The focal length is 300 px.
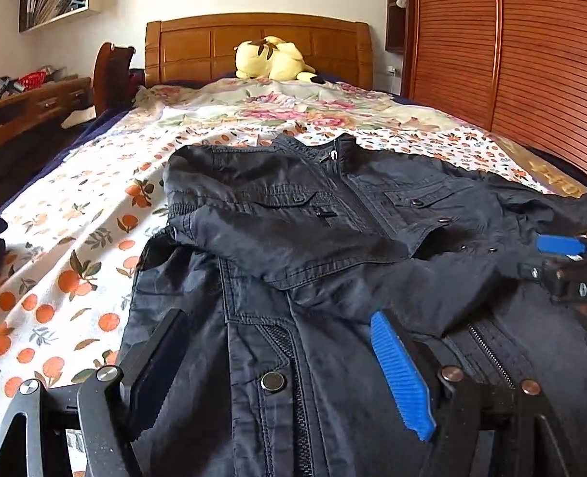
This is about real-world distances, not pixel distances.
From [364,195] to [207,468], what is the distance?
0.381m

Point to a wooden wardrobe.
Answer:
(528, 35)

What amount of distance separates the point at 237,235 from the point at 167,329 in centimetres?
15.3

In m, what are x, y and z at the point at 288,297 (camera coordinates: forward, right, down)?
(0.229, -0.004, 0.046)

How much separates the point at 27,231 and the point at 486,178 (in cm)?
72.0

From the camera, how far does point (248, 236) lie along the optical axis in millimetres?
240

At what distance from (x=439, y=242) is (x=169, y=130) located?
72.5 cm

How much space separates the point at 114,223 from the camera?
0.987 feet

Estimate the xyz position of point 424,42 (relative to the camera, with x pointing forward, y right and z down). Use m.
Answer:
(1.285, 0.749, -1.098)

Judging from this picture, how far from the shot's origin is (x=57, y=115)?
1088 mm

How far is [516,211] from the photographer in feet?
1.194

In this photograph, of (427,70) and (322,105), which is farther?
(427,70)

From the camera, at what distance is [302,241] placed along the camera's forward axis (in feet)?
0.782

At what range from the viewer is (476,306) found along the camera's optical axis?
205 millimetres

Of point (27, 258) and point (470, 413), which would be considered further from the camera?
point (27, 258)

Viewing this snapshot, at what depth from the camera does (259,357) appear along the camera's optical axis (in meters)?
0.178

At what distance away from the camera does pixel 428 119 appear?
906 millimetres

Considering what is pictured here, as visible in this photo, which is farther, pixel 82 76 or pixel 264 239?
pixel 82 76
